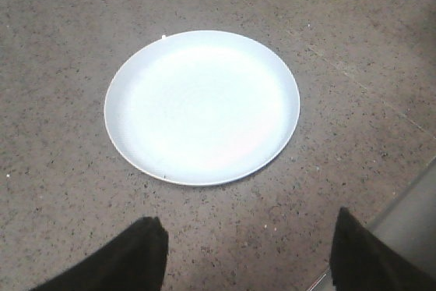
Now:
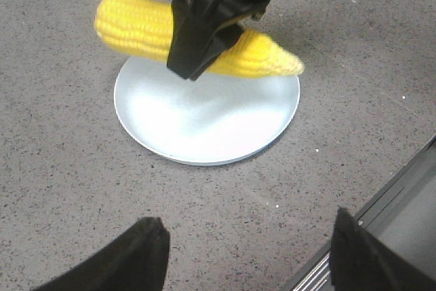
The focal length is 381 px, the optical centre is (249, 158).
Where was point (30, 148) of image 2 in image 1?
[18, 167]
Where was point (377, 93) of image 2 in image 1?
[381, 104]
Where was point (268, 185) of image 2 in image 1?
[266, 206]
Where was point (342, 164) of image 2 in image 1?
[344, 183]
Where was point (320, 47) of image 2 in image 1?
[321, 53]
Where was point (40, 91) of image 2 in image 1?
[27, 103]
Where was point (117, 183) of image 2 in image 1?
[109, 205]
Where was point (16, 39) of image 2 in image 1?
[2, 44]
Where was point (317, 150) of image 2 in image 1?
[317, 168]
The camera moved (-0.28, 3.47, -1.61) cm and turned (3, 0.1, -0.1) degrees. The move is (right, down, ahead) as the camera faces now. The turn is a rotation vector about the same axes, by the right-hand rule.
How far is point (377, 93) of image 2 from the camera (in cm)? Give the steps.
In image 1: (381, 104)
Lens distortion: small
Without the rotation = (381, 104) rotated by (-3, -0.1, 0.1) degrees = (380, 124)
Disparity in y = 124 - 93 = 31 px
Pixels from centre = 124 - 158 = -34 px
Depth = (focal length * move down - pixels from centre * move ahead) / disparity = (381 * 3.47 - (-34) * (-1.61)) / 31 = (1322.07 - 54.74) / 31 = 1267.33 / 31 = 40.9 cm
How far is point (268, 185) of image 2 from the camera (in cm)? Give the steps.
In image 1: (266, 206)
Lens distortion: small
Without the rotation = (266, 206) rotated by (-3, -0.1, 0.1) degrees = (265, 226)
Disparity in y = 226 - 185 = 41 px
Pixels from centre = 226 - 158 = 68 px
Depth = (focal length * move down - pixels from centre * move ahead) / disparity = (381 * 3.47 - 68 * (-1.61)) / 41 = (1322.07 - (-109.48)) / 41 = 1431.55 / 41 = 34.9 cm
